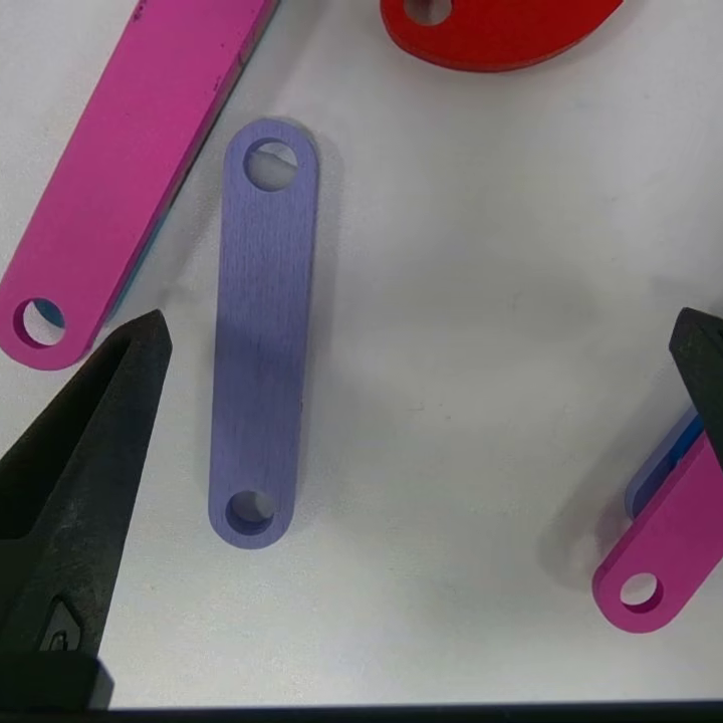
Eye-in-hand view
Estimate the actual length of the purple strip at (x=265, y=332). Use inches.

3.5

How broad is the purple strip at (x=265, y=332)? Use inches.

0.7

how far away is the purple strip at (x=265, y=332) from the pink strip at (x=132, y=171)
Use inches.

1.5

